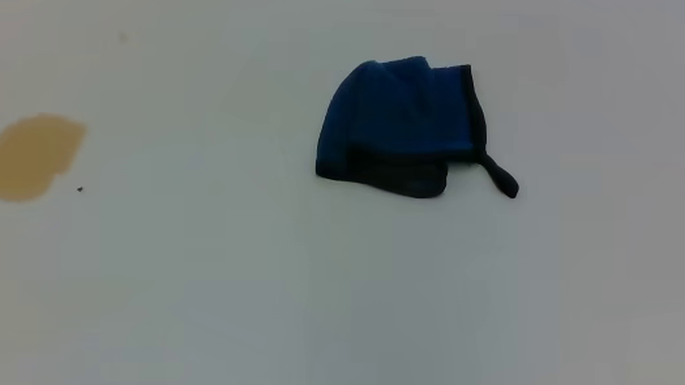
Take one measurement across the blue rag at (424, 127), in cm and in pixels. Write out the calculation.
True span ≈ 12.5 cm
Edge pixels: (324, 126), (486, 128)
Span in pixels = √((486 - 324)² + (128 - 126)²) = 162 px
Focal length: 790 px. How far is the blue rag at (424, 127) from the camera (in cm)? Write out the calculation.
Depth = focal length × true span / span in pixels = 790 × 12.5 / 162 = 61.0 cm
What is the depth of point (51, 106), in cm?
65.1
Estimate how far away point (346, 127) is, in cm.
60.3
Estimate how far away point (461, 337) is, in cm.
52.9
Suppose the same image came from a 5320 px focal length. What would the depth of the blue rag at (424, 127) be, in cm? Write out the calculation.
Depth = focal length × true span / span in pixels = 5320 × 12.5 / 162 = 410.5 cm
